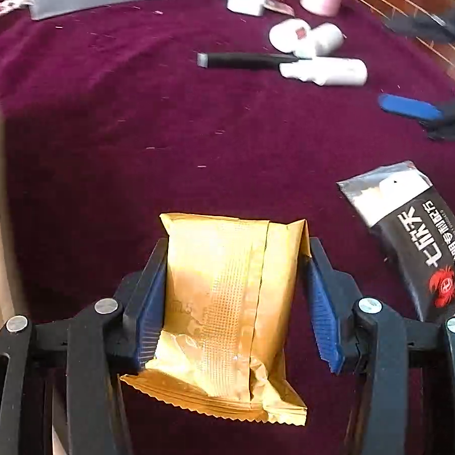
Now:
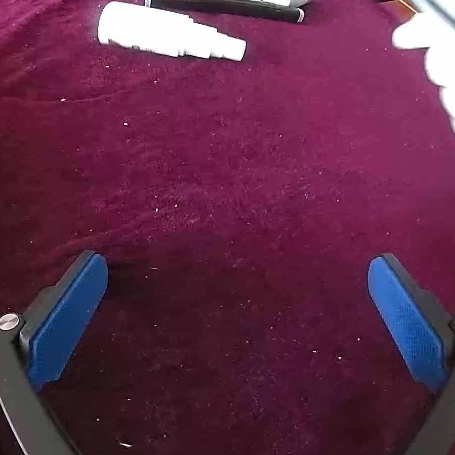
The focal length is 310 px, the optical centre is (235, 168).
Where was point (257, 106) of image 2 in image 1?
[296, 149]
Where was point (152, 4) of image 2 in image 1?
[208, 66]
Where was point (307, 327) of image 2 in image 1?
hidden
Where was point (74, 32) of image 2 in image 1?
[147, 90]
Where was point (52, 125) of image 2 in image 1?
[145, 168]
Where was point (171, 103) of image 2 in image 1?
[234, 150]
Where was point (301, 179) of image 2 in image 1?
[330, 203]
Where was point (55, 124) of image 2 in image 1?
[148, 167]
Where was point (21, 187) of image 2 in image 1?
[128, 213]
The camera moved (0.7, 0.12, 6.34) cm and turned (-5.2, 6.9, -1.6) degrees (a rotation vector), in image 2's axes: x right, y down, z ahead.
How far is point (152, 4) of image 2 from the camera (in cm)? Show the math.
Same point in image 1: (208, 66)
Lens distortion: too large to triangulate
Estimated depth ~ 22.3 cm
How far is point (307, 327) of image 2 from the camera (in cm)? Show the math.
Same point in image 1: hidden, so can't triangulate
Estimated depth ~ 11.4 cm
